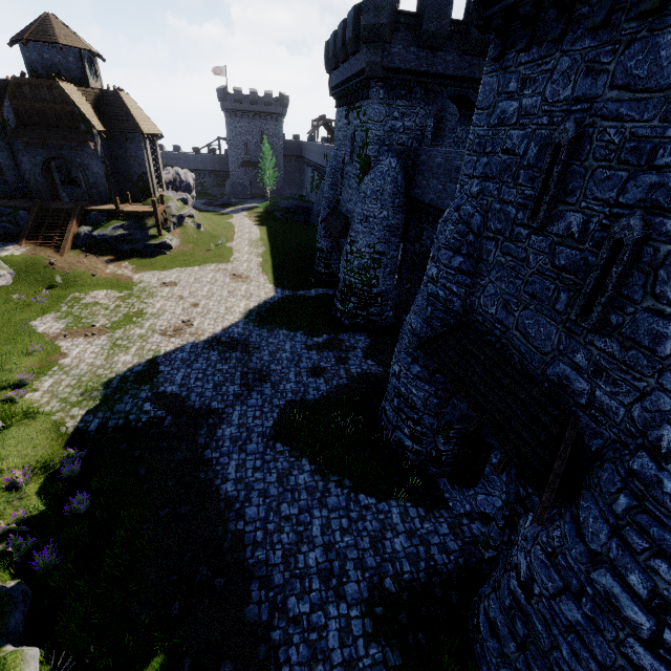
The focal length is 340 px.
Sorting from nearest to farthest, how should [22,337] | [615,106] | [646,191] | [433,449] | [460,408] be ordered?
[646,191] < [615,106] < [460,408] < [433,449] < [22,337]

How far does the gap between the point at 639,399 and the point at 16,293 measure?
103 feet

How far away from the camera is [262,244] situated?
1473 inches

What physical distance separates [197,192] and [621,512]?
7492 centimetres

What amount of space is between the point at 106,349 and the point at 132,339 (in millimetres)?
1422

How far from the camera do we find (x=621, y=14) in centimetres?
578

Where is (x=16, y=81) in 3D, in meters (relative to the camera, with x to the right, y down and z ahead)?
(-24.53, -19.54, 25.78)

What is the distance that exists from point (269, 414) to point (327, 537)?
601cm

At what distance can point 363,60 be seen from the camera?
17609 mm

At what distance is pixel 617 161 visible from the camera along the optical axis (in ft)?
19.5

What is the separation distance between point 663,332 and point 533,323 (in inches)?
104

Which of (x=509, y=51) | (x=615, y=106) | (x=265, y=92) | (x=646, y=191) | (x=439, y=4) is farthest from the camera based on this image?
(x=265, y=92)

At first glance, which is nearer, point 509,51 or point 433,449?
point 509,51

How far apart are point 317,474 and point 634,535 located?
9.43 meters

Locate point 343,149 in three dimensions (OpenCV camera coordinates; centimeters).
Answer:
(57, -1344, 2423)

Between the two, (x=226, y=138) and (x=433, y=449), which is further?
(x=226, y=138)

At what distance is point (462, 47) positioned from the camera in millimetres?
17016

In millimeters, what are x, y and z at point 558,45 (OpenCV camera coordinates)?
(4638, -6035, 6984)

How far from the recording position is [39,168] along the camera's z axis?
93.7 ft

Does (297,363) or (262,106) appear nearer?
(297,363)

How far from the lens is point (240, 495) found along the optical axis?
1169 centimetres

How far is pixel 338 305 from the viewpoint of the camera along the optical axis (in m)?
23.8

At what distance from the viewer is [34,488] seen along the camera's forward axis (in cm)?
1108
